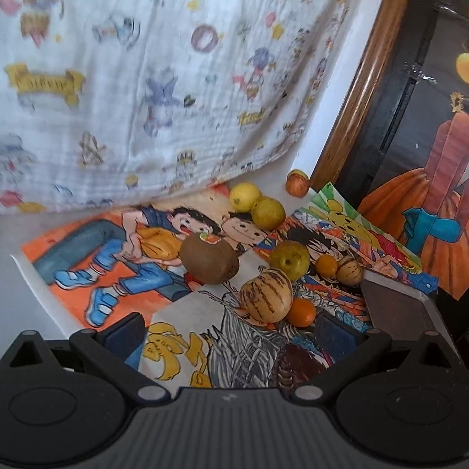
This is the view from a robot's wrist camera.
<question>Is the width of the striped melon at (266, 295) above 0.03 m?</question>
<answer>yes</answer>
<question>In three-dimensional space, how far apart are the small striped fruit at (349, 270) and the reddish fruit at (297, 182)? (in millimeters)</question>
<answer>approximately 358 mm</answer>
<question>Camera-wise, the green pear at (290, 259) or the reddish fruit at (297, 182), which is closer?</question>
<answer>the green pear</answer>
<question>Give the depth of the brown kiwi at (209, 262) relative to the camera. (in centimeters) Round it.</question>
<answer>approximately 26 cm</answer>
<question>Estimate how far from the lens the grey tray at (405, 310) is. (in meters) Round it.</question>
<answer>approximately 0.38 m</answer>
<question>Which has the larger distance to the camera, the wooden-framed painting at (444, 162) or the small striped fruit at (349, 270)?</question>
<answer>the wooden-framed painting</answer>
